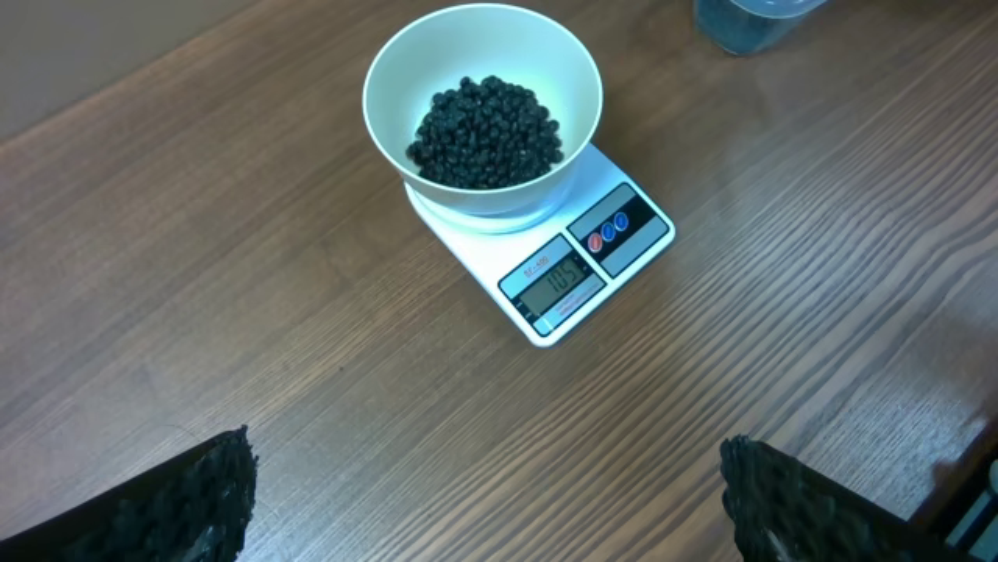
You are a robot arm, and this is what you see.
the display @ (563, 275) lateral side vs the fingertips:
Right
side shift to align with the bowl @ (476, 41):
Left by 0.8 inches
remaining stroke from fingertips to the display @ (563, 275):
11.1 inches
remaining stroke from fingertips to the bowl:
14.7 inches
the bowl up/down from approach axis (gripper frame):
Up by 2.7 inches
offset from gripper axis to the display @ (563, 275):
Right by 1.9 inches / down by 3.7 inches
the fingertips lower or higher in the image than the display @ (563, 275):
Lower
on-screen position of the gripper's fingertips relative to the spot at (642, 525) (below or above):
Above
